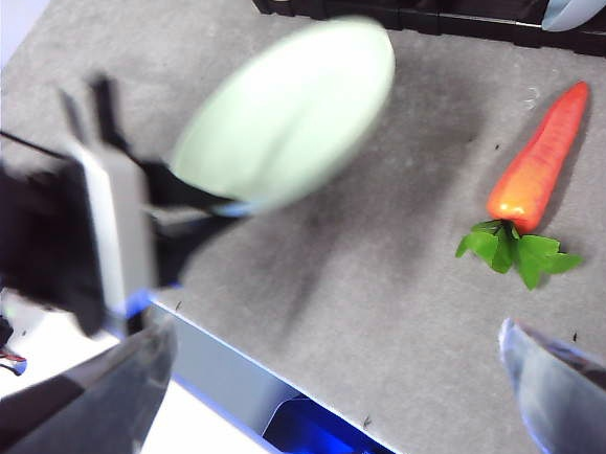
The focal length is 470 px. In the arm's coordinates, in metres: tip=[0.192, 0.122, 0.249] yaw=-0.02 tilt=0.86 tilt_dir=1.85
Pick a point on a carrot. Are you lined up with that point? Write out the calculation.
Carrot: pixel (519, 196)
Spot straight below the gripper: (447, 414)
Offset right in the picture ≈ 0.069 m
Offset up in the picture ≈ 0.143 m
Picture right, in the arm's axes = (cos(yaw), sin(yaw)) = (cos(-0.02), sin(-0.02)) = (1.000, -0.020)
Picture up, in the arm's axes = (-sin(yaw), cos(yaw)) = (0.020, 1.000)
Move = offset right × picture right + offset up × picture up = 0.069 × (1.000, -0.020) + 0.143 × (0.020, 1.000) = (0.072, 0.142) m
Goal = tip + move = (0.192, 0.122) + (0.072, 0.142) = (0.264, 0.264) m
Length of the move = √(0.072² + 0.142²) = 0.159 m
Lined up (within 0.02 m)? 0.159 ≥ 0.02, so no
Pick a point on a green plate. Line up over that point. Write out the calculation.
Green plate: pixel (287, 121)
Spot straight below the gripper: (447, 414)
Offset right in the picture ≈ -0.106 m
Offset up in the picture ≈ 0.227 m
Picture right, in the arm's axes = (cos(yaw), sin(yaw)) = (cos(-0.02), sin(-0.02)) = (1.000, -0.020)
Picture up, in the arm's axes = (-sin(yaw), cos(yaw)) = (0.020, 1.000)
Move = offset right × picture right + offset up × picture up = -0.106 × (1.000, -0.020) + 0.227 × (0.020, 1.000) = (-0.101, 0.229) m
Goal = tip + move = (0.192, 0.122) + (-0.101, 0.229) = (0.091, 0.351) m
Length of the move = √((-0.101)² + 0.229²) = 0.250 m
Lined up to begin with (within 0.02 m)? 0.250 ≥ 0.02, so no
